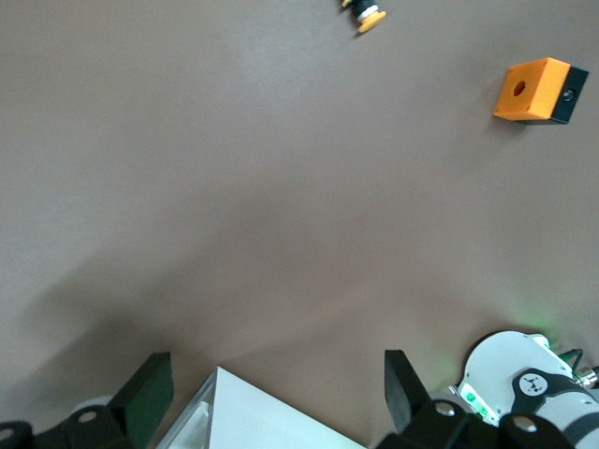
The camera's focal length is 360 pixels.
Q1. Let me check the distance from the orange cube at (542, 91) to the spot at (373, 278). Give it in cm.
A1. 35.1

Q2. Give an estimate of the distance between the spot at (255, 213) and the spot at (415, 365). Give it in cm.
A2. 40.0

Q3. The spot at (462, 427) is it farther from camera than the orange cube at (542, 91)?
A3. no

